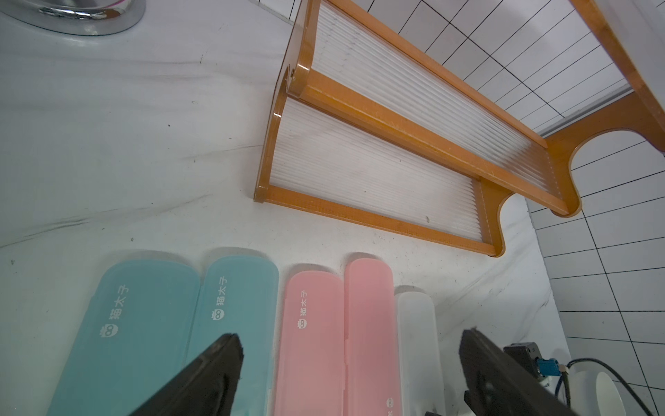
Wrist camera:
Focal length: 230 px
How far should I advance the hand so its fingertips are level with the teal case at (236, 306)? 0.106 meters
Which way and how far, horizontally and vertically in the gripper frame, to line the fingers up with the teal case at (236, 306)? Left: 0.106 meters, down: 0.101 meters
